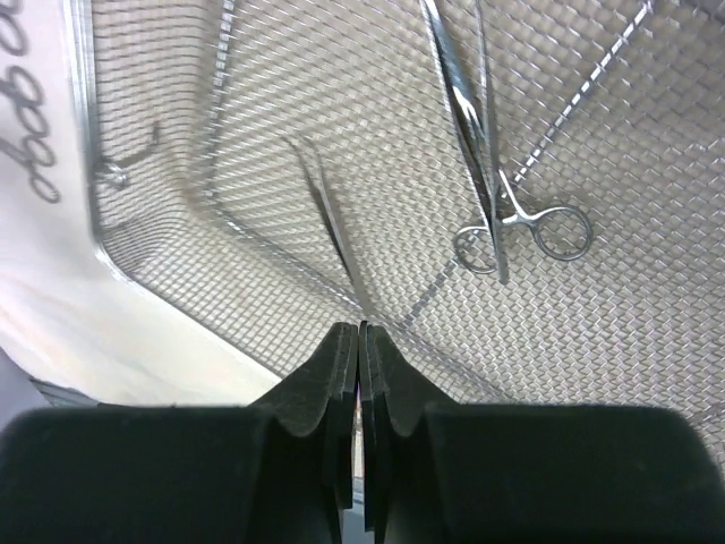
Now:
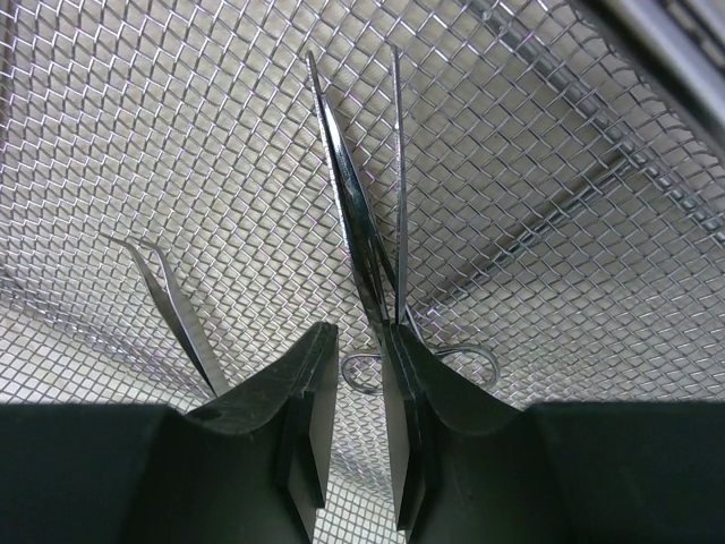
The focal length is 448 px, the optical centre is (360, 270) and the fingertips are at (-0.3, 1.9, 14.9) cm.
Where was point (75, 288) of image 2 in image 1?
[259, 200]
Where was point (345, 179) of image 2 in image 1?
[443, 53]
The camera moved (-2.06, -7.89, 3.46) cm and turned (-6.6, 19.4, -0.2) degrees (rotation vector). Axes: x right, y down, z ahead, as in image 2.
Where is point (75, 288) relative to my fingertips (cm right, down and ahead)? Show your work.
Same point in image 1: (259, 200)
Lens distortion: small
Corrected for the turn = (259, 200) rotated by (6.6, -19.4, 0.2) degrees = (73, 129)
Parallax in y = 129 - 288 = -159 px
Pixels from centre = 129 - 270 = -141 px
Depth = (focal length * move down - pixels from centre * move ahead) / parallax = (448 * (-7.89) - (-141) * 3.46) / (-159) = (-3534.72 - (-487.86)) / (-159) = -3046.86 / (-159) = 19.2 cm
Right of the camera: about -12.4 cm
Down from the camera: about 0.8 cm
Offset = (right, down, depth) - fingertips = (-12.4, 0.8, 19.2) - (-0.3, 1.9, 14.9) = (-12.1, -1.1, 4.3) cm
Between the fingers? no
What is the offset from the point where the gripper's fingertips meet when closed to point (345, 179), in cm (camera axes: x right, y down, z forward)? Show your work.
Same point in image 1: (443, 53)
Lens distortion: small
Corrected for the turn = (443, 53) rotated by (6.6, -19.4, 0.2) degrees = (291, -14)
Parallax in y = -14 - 179 = -193 px
Pixels from centre = -14 - 270 = -284 px
Depth = (focal length * move down - pixels from centre * move ahead) / parallax = (448 * (-7.89) - (-284) * 3.46) / (-193) = (-3534.72 - (-982.64)) / (-193) = -2552.08 / (-193) = 13.2 cm
Right of the camera = (x - centre x) * depth / focal length = (345 - 360) * 13.2 / 448 = -0.4 cm
Down from the camera = (y - centre y) * depth / focal length = (179 - 270) * 13.2 / 448 = -2.7 cm
Offset = (right, down, depth) - fingertips = (-0.4, -2.7, 13.2) - (-0.3, 1.9, 14.9) = (-0.1, -4.6, -1.7) cm
Between the fingers? no
